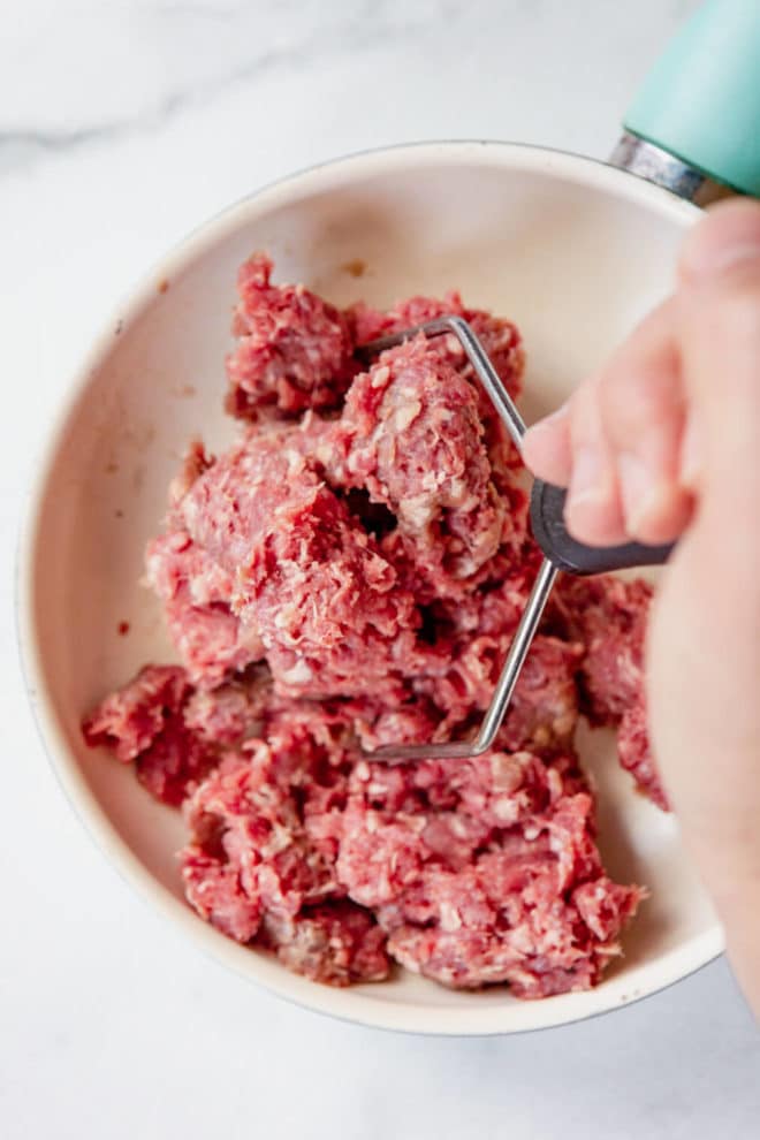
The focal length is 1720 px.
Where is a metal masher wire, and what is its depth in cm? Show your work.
Pixel: (538, 585)
Edges: (462, 319), (479, 754)
Apparent size = √((479 - 462)² + (754 - 319)²) = 435 px
True size ≈ 10.9 cm
Depth = focal length · true size / apparent size = 1720 · 10.9 / 435 = 43.1 cm
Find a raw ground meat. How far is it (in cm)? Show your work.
Pixel: (371, 658)
Edges: (261, 255), (446, 980)
Apparent size = √((446 - 261)² + (980 - 255)²) = 748 px
True size ≈ 19.6 cm
Depth = focal length · true size / apparent size = 1720 · 19.6 / 748 = 45.1 cm
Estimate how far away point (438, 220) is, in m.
0.474
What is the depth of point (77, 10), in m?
0.509
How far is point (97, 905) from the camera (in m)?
0.494
